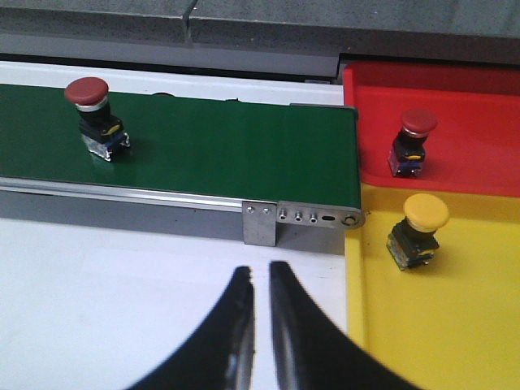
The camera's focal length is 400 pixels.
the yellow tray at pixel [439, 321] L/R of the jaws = right
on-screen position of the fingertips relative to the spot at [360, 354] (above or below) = above
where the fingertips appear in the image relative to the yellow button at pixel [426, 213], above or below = below
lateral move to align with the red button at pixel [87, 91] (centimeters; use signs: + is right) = -16.1
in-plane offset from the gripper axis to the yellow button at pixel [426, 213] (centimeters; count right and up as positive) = [+14.1, -7.3]
